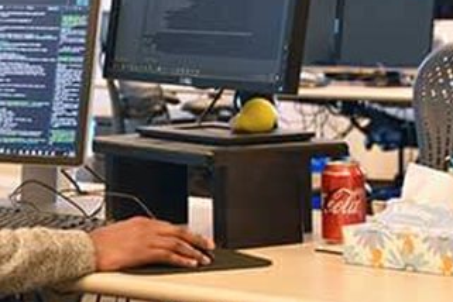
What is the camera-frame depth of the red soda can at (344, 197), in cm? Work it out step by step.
Edges: (340, 160), (339, 243)
Physical span across the view ≈ 11.5 cm
Span in the image = √((340 - 339)² + (243 - 160)²) = 83 px
Focal length ≈ 1280 px
Depth = focal length · physical span / span in the image = 1280 · 11.5 / 83 = 177.3 cm
